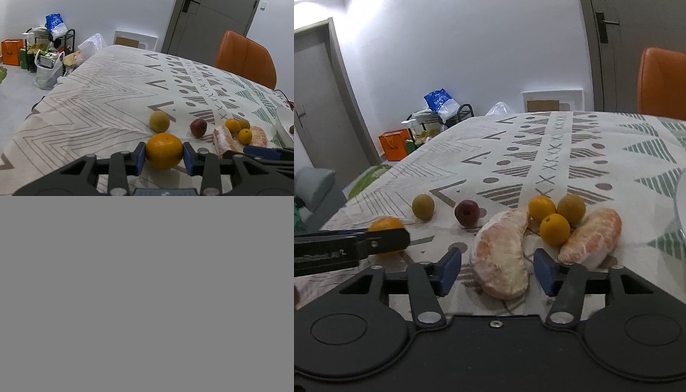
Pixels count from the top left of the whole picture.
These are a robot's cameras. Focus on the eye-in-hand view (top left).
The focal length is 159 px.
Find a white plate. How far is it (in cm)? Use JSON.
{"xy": [282, 129], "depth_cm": 24.6}
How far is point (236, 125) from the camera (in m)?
0.24
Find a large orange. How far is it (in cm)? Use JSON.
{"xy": [164, 151], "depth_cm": 13.2}
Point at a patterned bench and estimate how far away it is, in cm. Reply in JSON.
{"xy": [98, 102], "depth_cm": 21.6}
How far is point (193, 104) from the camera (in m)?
0.27
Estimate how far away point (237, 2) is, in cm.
132.4
